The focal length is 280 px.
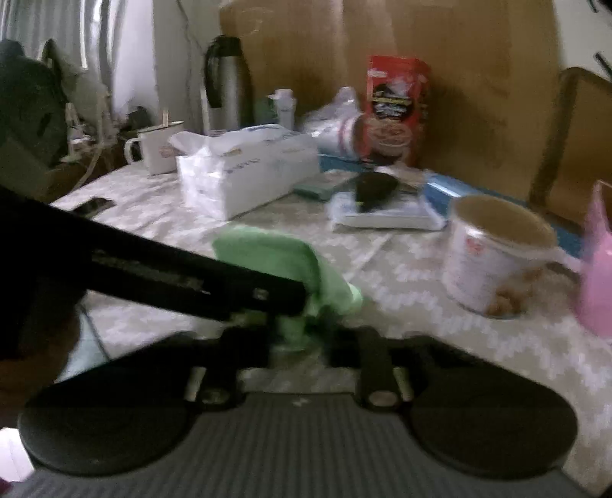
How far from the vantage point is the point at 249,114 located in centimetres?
55.8

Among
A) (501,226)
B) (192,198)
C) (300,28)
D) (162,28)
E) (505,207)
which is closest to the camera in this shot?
(501,226)

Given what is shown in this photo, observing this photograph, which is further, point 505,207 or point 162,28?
point 162,28

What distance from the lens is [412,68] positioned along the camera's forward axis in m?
0.326

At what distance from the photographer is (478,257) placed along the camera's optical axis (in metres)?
0.147

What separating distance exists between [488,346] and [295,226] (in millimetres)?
190

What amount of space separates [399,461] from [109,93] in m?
1.127

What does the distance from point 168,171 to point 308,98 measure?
326 mm

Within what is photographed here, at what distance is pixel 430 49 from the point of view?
0.366m

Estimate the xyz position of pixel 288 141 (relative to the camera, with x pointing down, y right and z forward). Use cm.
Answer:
(-12.4, -1.3, 32.4)

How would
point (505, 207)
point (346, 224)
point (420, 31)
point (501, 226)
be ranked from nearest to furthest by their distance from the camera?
point (501, 226), point (505, 207), point (346, 224), point (420, 31)

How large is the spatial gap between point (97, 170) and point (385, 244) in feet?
2.409

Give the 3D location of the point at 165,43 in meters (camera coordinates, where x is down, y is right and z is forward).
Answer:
(-0.566, -0.375, 0.580)

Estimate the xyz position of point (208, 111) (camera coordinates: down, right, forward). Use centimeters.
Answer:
(-27.8, -18.9, 52.4)

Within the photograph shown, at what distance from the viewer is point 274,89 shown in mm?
588

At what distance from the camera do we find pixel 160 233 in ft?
0.858

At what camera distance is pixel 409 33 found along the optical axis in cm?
37.2

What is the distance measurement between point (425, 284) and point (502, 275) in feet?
0.189

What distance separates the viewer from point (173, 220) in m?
0.283

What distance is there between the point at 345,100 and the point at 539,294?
46.7cm

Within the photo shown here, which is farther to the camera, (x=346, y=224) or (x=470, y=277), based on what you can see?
(x=346, y=224)

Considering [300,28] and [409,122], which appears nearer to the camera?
[409,122]

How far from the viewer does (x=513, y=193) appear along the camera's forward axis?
38.9 centimetres
